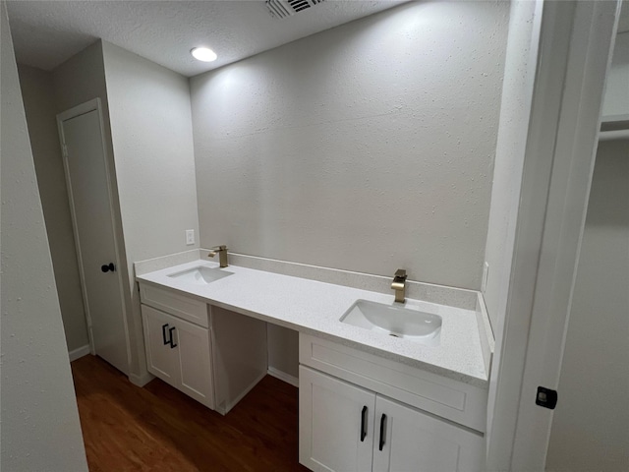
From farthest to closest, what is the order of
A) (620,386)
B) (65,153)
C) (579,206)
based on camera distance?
(65,153)
(620,386)
(579,206)

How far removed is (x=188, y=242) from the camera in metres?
2.13

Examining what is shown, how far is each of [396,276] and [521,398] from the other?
0.71 metres

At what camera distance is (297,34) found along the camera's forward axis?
1.50 metres

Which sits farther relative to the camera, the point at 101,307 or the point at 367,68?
the point at 101,307

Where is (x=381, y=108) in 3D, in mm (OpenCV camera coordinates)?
(364, -687, 1352)

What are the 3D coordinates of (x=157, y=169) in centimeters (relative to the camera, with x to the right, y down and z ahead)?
(-117, -49, 187)

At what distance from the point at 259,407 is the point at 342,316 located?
3.51 ft

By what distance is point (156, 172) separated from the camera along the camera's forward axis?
1861 mm

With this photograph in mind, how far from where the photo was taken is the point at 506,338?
0.65m

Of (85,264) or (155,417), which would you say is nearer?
(155,417)

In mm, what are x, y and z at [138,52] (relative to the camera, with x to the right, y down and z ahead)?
(-1183, -1229, 1678)

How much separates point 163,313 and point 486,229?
2003 mm

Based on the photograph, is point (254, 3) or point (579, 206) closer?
point (579, 206)

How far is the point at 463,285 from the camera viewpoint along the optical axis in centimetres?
128

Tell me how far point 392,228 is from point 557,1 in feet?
3.28

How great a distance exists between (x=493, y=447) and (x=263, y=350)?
161 cm

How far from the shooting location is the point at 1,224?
0.43 metres

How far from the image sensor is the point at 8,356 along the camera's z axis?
0.44 meters

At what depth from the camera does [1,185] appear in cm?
43

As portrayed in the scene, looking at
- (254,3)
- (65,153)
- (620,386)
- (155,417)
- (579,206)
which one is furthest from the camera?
(65,153)

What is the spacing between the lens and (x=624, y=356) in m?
0.97

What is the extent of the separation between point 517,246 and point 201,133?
7.11ft
